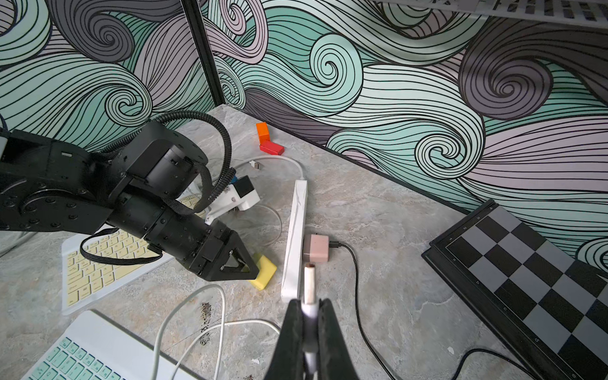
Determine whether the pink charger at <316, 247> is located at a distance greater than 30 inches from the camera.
No.
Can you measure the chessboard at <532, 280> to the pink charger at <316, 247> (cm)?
Close to 33.3 centimeters.
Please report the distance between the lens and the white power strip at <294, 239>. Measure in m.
Estimated at 0.395 meters.
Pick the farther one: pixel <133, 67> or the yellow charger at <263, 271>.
I'd go with pixel <133, 67>.
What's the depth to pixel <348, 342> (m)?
Its depth is about 0.327 meters.
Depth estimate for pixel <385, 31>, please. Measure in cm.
About 39.8 centimeters.
